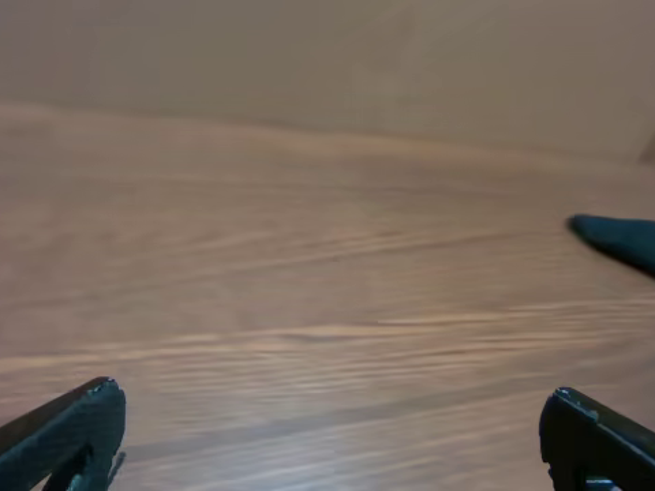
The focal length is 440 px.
> Please tell me the depth of point x=201, y=195 as seen from the camera.
approximately 444 mm
> What's the depth of point x=21, y=23 in this frame?
approximately 472 mm
> How far is point x=244, y=179 from where the picture was taken?
approximately 488 mm
